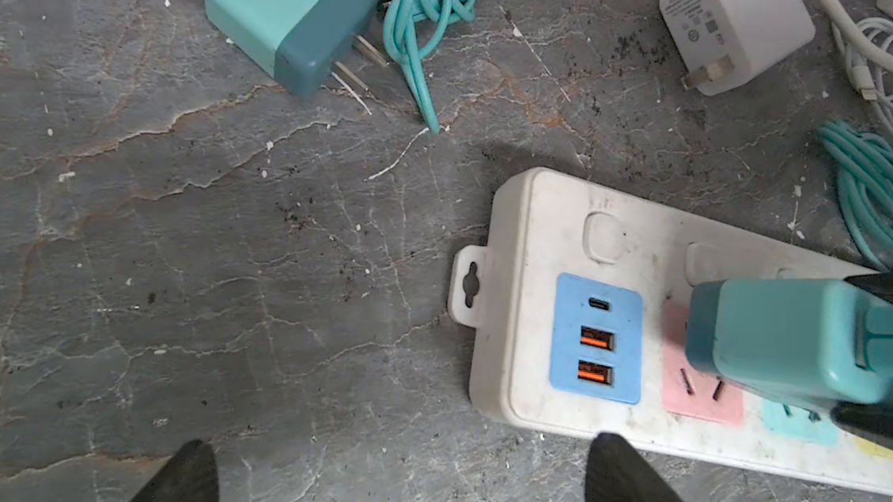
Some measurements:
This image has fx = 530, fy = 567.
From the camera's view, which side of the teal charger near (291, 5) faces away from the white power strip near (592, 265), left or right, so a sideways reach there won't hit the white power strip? Left.
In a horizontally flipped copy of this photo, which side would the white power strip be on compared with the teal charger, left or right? Left.
